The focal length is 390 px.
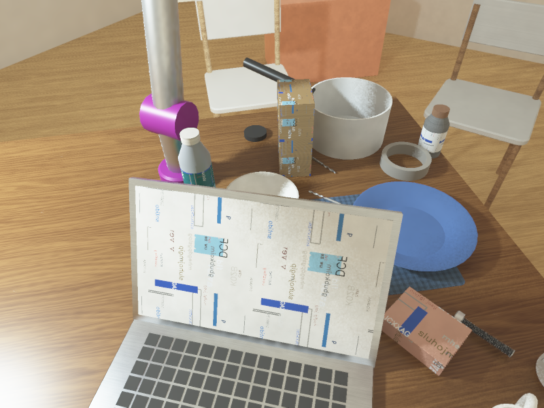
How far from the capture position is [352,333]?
0.474 m

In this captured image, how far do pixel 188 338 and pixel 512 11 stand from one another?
193.8 centimetres

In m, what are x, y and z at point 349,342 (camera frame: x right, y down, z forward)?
(0.095, 0.170, 0.478)

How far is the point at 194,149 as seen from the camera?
617 mm

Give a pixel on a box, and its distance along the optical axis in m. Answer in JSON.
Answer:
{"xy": [424, 330], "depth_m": 0.496}

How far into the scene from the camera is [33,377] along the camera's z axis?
1.621 ft

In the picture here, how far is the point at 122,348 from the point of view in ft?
1.659

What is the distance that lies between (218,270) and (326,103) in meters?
0.533

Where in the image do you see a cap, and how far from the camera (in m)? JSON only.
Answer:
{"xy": [255, 133], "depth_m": 0.850}

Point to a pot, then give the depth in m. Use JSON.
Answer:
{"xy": [346, 105], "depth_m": 0.890}

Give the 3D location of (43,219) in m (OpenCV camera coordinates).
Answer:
(-0.406, 0.028, 0.693)

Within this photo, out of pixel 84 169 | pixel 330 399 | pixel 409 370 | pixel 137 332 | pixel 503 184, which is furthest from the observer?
pixel 503 184

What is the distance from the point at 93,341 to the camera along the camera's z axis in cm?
52.7

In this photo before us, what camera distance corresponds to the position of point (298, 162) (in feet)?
2.415

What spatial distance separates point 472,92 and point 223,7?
1288mm

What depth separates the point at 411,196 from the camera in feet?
2.278

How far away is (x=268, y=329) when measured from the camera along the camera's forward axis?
1.628 feet

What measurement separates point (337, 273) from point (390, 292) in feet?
0.509

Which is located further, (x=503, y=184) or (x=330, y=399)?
(x=503, y=184)

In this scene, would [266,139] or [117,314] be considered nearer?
[117,314]
